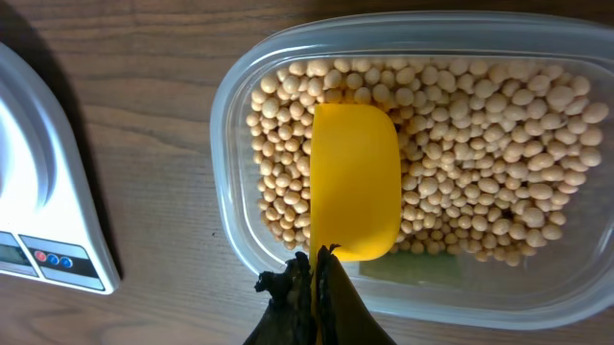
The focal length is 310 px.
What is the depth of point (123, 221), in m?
0.258
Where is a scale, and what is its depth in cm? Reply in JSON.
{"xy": [54, 250], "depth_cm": 26.1}
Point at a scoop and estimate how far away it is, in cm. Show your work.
Location: (355, 163)
Edges: (355, 104), (355, 260)
Apparent span = 260 - 104 = 156 px
Physical span ≈ 5.7 cm
Depth = focal length · physical span / apparent span = 310 · 5.7 / 156 = 11.3 cm
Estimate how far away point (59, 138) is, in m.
0.213
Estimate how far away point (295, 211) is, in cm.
15.3
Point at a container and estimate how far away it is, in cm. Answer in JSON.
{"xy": [544, 293], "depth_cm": 12.6}
